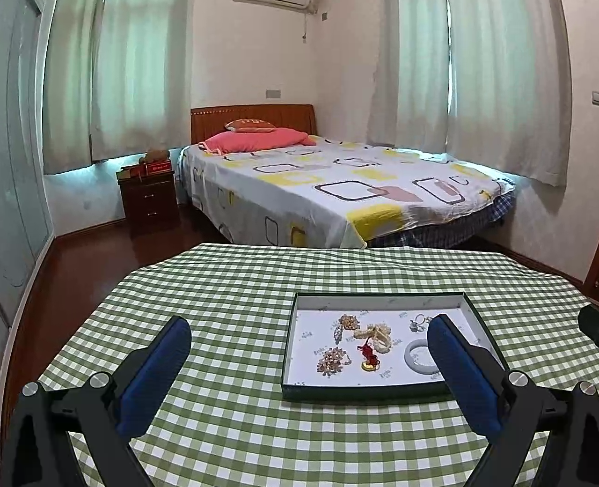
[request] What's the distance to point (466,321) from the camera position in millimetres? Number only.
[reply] 454
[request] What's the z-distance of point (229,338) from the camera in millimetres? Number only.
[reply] 451
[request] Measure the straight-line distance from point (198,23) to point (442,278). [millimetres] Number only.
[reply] 2775
